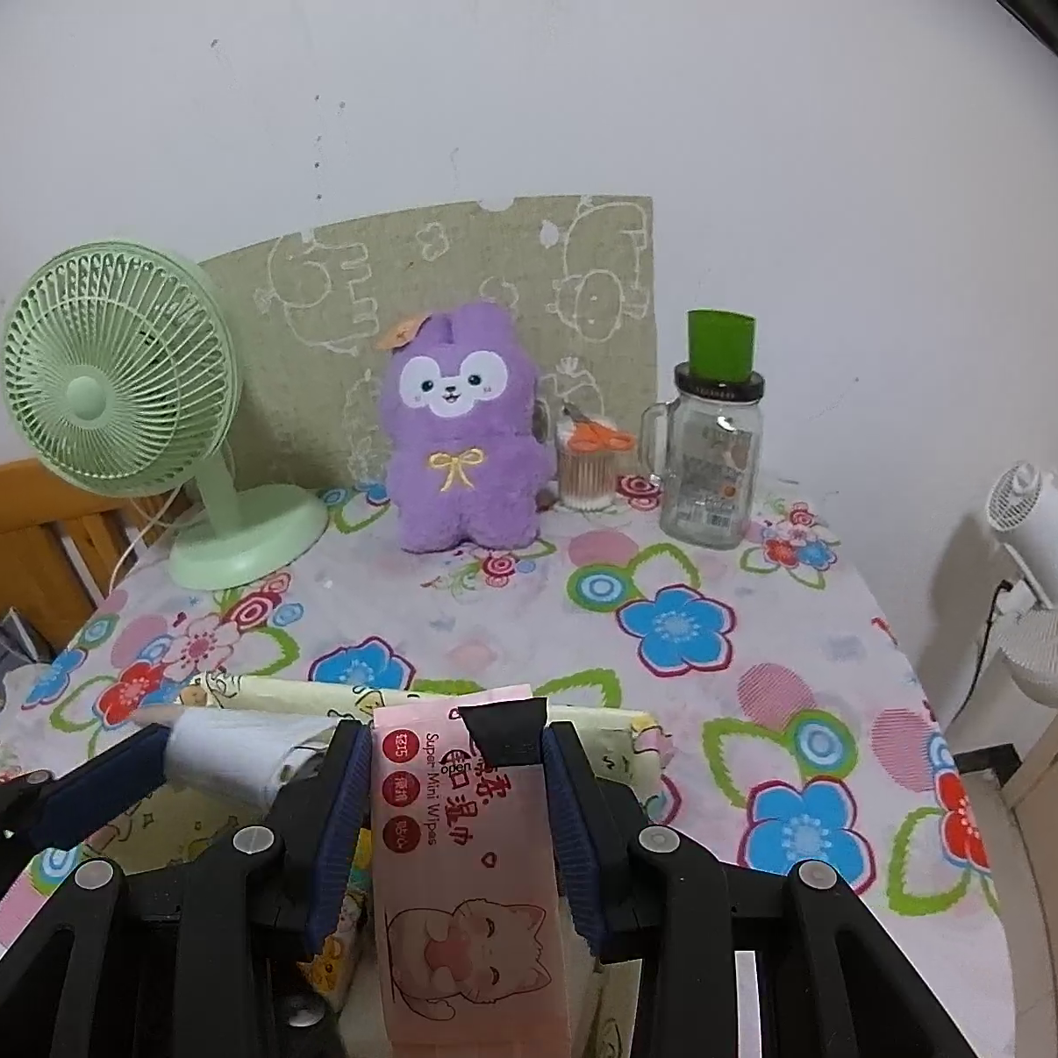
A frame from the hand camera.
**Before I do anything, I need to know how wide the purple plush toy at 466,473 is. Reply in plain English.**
The purple plush toy at 466,473: about 0.118 m.

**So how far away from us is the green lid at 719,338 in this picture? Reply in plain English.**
0.311 m.

